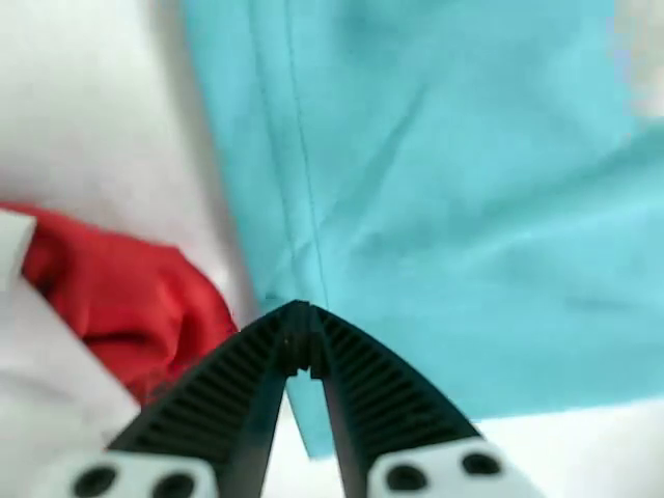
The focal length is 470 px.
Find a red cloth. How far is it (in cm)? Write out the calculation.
Location: (125, 301)
Edge pixels: (62, 318), (145, 242)
Span in the image = √((145 - 62)² + (318 - 242)²) = 113 px
Physical span ≈ 3.1 cm
Depth = focal length × physical span / span in the image = 470 × 3.1 / 113 = 12.9 cm
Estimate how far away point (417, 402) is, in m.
0.091
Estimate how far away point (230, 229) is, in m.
0.136
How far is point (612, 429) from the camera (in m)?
0.201
